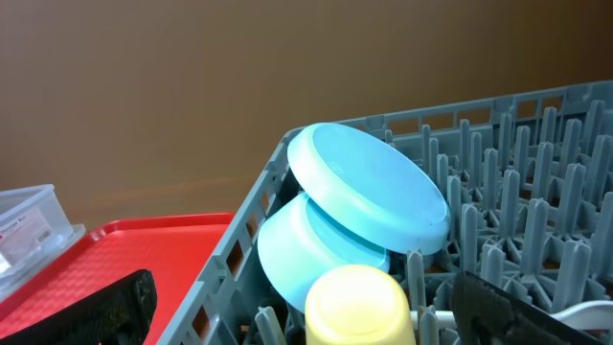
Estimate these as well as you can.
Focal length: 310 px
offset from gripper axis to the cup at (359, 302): 31 millimeters right, 64 millimeters down
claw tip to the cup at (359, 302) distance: 89 millimeters
